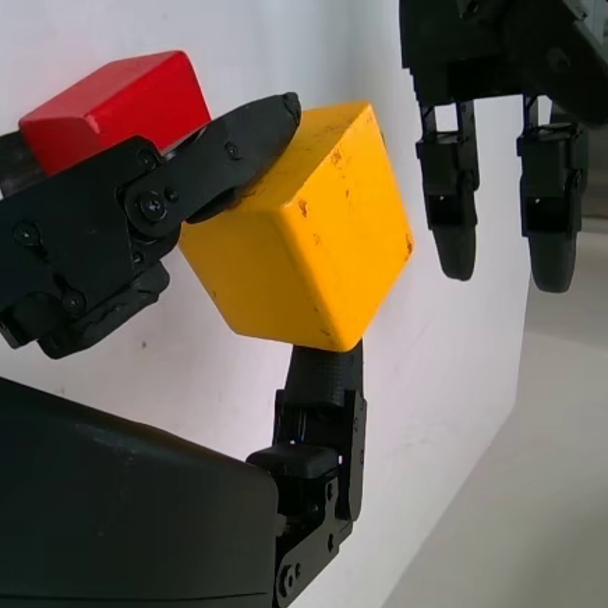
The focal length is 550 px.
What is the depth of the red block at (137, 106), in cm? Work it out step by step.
Physical size ≈ 6.5 cm
Edges: (21, 130), (200, 93)
Size in the image = sqrt((200 - 21)^2 + (130 - 93)^2) = 183 px
Distance = focal length * physical size / size in the image = 550 * 6.5 / 183 = 19.5 cm
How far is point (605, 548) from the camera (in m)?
1.051
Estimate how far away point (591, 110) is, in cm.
20.0
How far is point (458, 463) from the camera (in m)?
0.757
